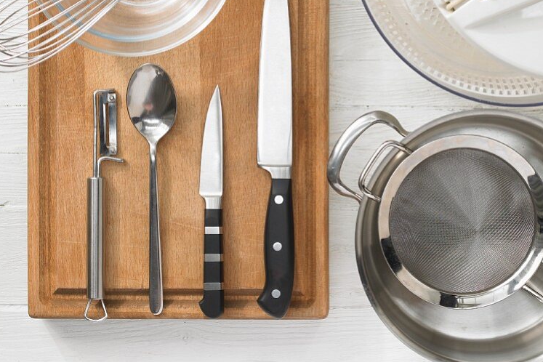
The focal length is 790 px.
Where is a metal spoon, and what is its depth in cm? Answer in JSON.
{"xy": [154, 128], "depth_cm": 65.7}
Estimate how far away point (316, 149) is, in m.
0.665
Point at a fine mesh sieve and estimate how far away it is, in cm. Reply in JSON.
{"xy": [479, 234], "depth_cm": 65.1}
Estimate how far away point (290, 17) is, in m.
0.663
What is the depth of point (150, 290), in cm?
65.7
